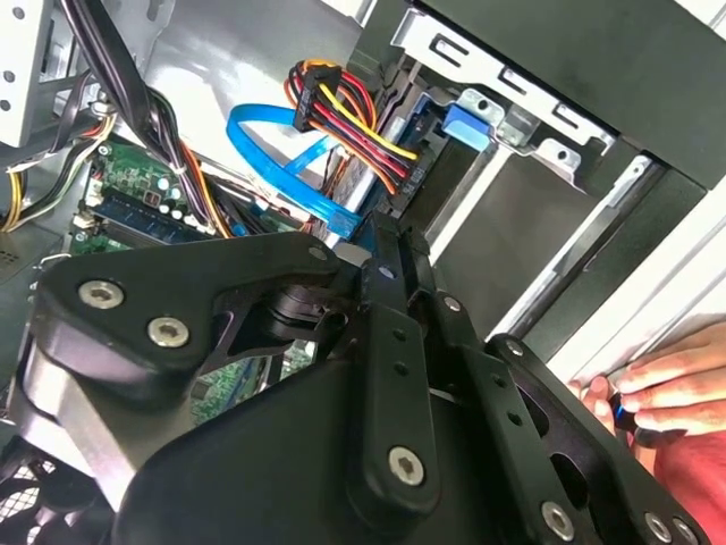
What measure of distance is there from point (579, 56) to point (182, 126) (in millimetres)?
264

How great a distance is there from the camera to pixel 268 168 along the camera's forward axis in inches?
6.76

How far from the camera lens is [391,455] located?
0.07 metres

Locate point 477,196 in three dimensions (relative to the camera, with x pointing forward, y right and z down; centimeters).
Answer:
(17.7, 4.6, -2.8)

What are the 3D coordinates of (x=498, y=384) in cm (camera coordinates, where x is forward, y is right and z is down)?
(9.6, 2.9, 2.5)

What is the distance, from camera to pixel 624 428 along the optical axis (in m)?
0.41

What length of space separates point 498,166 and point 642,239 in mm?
59

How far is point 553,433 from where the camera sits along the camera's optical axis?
106mm

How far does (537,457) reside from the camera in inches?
3.08

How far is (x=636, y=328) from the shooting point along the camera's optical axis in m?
0.41

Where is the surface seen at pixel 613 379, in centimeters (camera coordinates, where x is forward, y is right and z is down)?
(42.6, 24.1, 10.6)

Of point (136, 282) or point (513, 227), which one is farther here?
point (513, 227)

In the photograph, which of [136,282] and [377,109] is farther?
[377,109]

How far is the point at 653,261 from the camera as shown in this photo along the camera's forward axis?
37.3cm

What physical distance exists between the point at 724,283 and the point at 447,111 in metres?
0.37

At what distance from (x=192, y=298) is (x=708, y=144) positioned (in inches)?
6.63

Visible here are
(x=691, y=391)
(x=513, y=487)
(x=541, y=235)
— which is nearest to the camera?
(x=513, y=487)

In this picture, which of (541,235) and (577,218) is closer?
(577,218)

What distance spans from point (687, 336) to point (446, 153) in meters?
0.38

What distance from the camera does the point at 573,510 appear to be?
7.0 cm

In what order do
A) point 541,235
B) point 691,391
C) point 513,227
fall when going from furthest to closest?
1. point 691,391
2. point 513,227
3. point 541,235

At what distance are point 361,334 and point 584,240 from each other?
4.66 inches

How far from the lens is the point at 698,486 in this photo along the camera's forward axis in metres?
0.55
